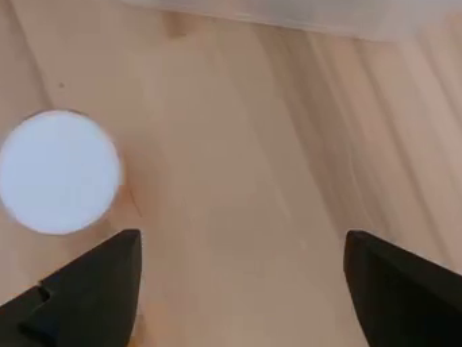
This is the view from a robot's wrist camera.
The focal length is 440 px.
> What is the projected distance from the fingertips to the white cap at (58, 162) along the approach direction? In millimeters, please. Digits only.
52
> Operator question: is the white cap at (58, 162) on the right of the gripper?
no
